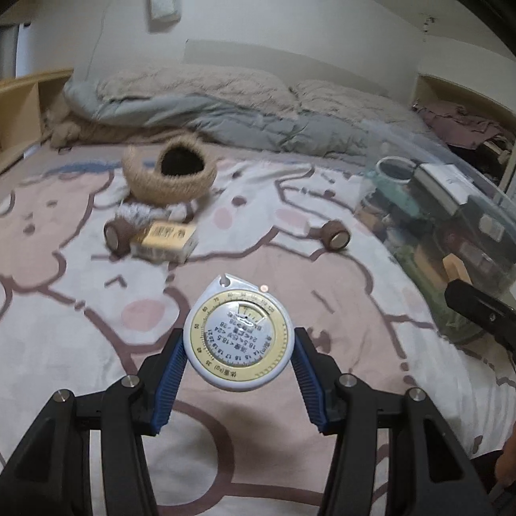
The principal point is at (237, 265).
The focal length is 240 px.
where is the brown tape roll relative to the camera? answer as x, y, z in centimeters, using x right, y up, z backward.
=> (-14.7, 4.7, -27.7)
What are the camera-frame x, y, z coordinates of the round white tape measure, in centimeters? The axes are x right, y up, z backward.
=> (0.1, -2.9, -10.5)
